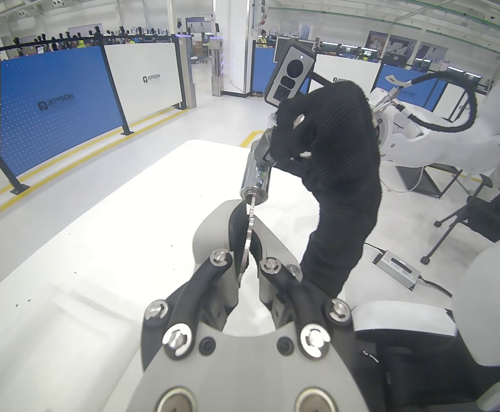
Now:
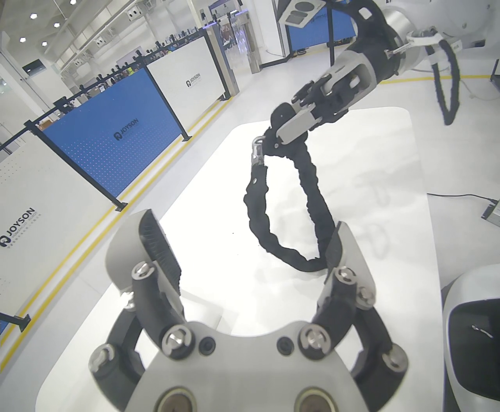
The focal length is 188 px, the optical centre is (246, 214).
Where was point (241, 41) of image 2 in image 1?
[209, 62]
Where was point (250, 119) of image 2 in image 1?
[204, 137]
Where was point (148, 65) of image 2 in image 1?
[105, 46]
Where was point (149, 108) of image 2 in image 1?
[91, 88]
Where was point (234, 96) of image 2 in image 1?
[190, 109]
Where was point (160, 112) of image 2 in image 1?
[104, 96]
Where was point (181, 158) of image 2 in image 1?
[115, 152]
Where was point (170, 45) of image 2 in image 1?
[135, 36]
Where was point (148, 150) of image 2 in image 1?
[75, 131]
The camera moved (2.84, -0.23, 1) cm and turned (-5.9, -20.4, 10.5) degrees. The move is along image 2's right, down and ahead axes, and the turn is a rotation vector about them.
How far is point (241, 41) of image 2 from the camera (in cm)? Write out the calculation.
Match in image 1: (209, 62)
Lens distortion: too large to triangulate
Depth by eye ≈ 379.3 cm
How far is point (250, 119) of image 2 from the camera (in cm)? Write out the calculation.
Match in image 1: (204, 137)
Lens distortion: small
Corrected for the turn = (204, 137) rotated by (5.9, 20.4, -10.5) degrees = (256, 119)
Shift in x = 256 - 250 = 6 px, too small to triangulate
Depth by eye ≈ 268.1 cm
